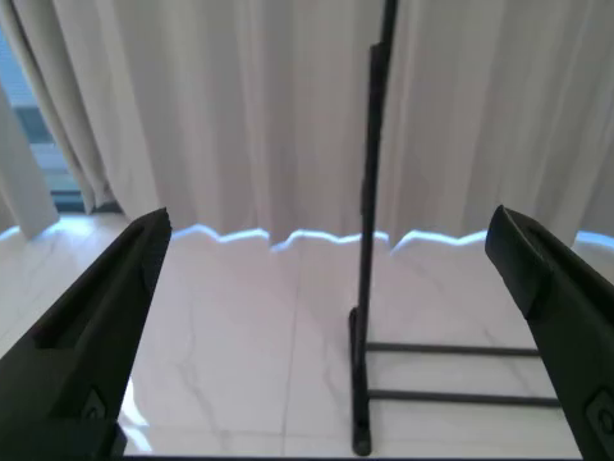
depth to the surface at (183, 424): 90.5 centimetres
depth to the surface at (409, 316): 118.7 centimetres
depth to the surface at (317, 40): 117.2 centimetres
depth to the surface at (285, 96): 126.0 centimetres
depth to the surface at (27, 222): 148.0 centimetres
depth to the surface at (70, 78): 130.3 centimetres
